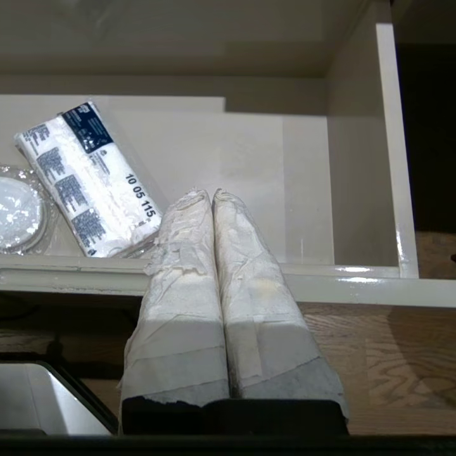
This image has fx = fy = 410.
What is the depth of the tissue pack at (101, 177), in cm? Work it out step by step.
True span: about 9.5 cm
Endpoints: (58, 204), (127, 161)
Span in the image = sqrt((127 - 58)^2 + (204 - 161)^2) = 81 px
Depth = focal length * true span / span in the image = 410 * 9.5 / 81 = 48.1 cm
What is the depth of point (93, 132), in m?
0.503
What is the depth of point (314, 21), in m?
0.438
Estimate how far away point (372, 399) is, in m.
0.805
